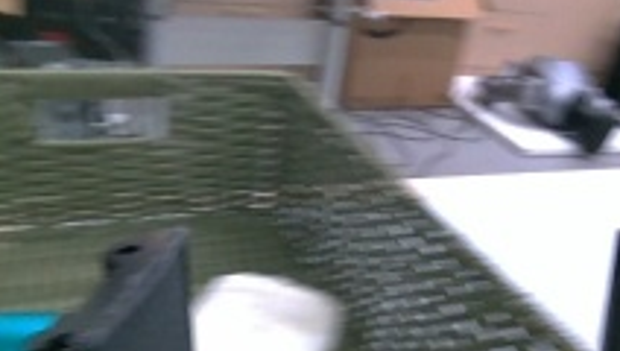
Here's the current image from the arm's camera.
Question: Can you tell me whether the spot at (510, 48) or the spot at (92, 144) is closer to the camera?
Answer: the spot at (92, 144)

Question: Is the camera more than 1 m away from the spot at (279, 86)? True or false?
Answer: false

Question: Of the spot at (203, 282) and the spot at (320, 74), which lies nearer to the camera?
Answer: the spot at (203, 282)

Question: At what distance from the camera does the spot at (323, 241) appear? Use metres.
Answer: 0.416 m

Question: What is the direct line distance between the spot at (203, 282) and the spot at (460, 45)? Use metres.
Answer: 2.496 m

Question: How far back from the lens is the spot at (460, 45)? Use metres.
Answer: 2.735 m

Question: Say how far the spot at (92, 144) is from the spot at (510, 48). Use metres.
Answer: 3.060 m

